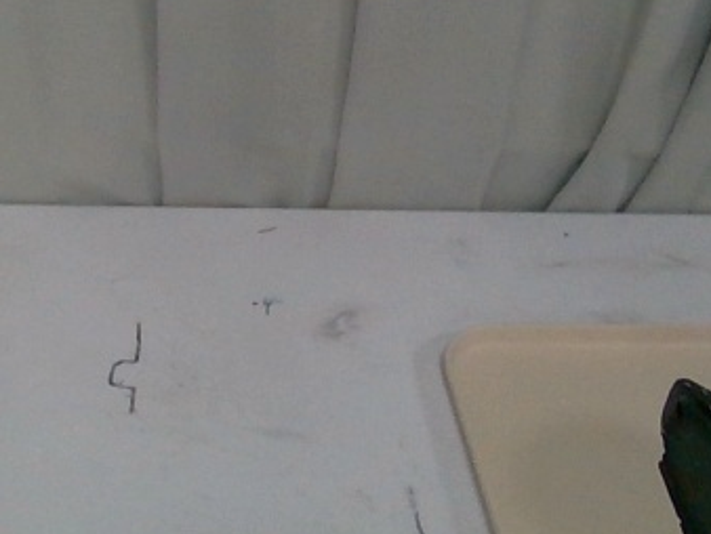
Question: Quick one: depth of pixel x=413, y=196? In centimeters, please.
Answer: Roughly 60.8 cm

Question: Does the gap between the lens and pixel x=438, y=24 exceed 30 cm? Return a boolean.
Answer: True

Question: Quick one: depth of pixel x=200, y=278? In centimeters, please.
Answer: Roughly 53.2 cm

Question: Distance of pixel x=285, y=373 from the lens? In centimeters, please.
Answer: Roughly 47.1 cm

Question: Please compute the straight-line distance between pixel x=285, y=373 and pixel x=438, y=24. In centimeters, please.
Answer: Roughly 22.6 cm

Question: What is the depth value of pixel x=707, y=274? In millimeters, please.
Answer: Roughly 597 mm

